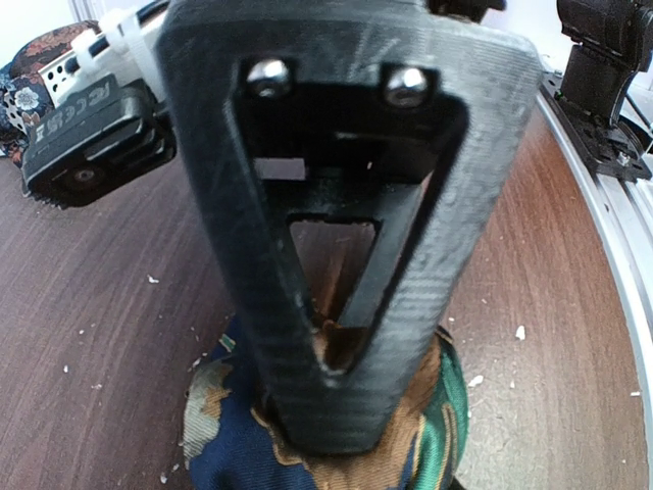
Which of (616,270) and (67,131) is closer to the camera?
(67,131)

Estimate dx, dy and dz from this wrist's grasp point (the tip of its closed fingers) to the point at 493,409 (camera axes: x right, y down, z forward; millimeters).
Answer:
(60, 7, 22)

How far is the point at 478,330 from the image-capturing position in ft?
0.450

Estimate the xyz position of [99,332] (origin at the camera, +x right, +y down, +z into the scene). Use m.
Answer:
(-0.118, 0.038, 0.141)

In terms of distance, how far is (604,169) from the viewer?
0.202 meters

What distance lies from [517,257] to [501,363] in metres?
0.061

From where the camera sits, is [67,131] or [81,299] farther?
[81,299]

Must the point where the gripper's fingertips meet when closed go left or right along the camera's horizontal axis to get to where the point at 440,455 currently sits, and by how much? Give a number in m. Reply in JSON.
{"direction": "right", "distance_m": 0.018}

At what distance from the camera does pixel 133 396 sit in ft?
0.400

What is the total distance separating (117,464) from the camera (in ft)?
0.335

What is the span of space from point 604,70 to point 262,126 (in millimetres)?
310

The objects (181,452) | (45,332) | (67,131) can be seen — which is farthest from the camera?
(45,332)

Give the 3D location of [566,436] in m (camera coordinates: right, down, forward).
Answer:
(0.093, 0.072, 0.103)

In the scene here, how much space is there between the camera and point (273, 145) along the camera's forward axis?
0.064 m

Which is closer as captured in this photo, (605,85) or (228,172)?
(228,172)

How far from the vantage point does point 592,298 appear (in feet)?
0.465

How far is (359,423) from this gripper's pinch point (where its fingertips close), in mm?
41

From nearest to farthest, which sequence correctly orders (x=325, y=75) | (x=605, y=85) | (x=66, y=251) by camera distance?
(x=325, y=75) → (x=66, y=251) → (x=605, y=85)

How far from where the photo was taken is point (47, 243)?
0.601ft

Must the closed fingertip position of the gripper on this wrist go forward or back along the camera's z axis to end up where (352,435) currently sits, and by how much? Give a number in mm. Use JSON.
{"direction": "back", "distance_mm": 35}

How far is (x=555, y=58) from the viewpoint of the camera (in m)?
0.384

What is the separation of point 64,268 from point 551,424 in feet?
0.881

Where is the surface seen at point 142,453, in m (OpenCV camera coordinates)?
(-0.077, 0.079, 0.106)

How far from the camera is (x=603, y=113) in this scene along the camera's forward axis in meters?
0.225

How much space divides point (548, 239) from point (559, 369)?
0.255 ft

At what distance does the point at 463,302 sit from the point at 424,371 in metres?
0.090
